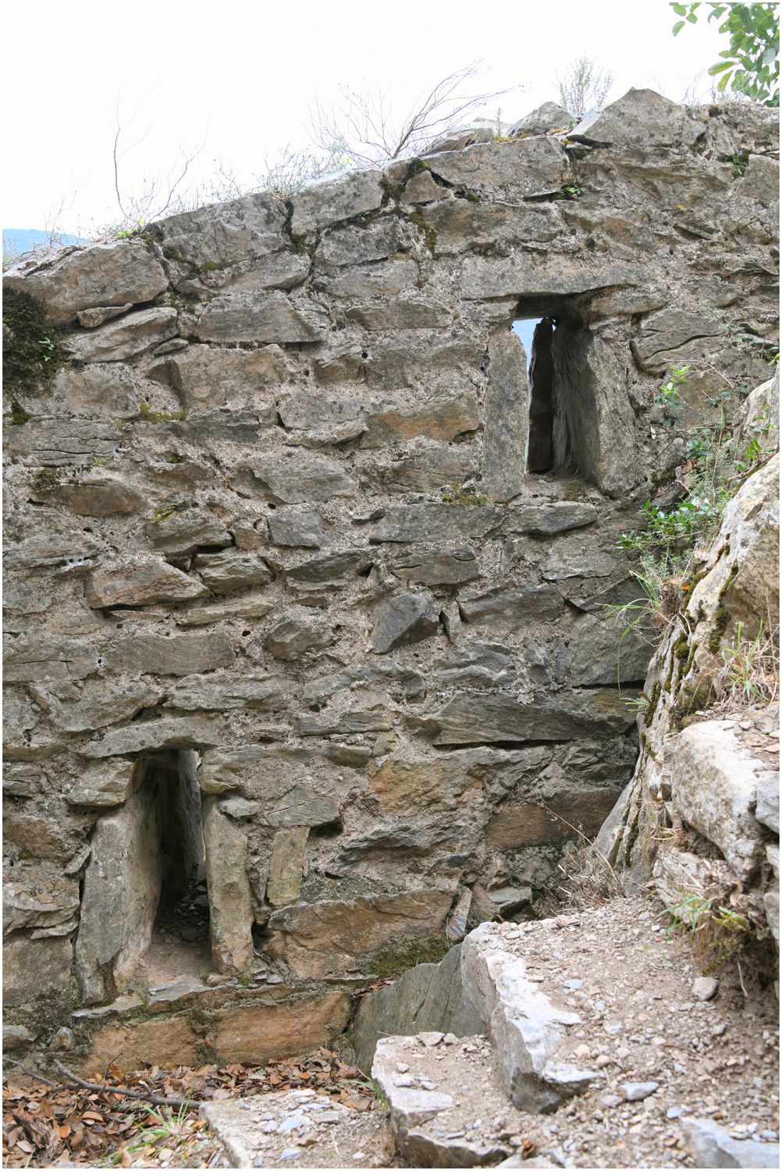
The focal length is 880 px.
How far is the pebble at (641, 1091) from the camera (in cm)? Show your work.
Edges: (617, 1091), (657, 1090)
Physical size ~ 7.8 cm
Apparent size = sqrt((657 - 617)**2 + (1091 - 1090)**2) = 40 px
Distance from the camera = focal length * physical size / apparent size = 880 * 7.8 / 40 = 171.6 cm
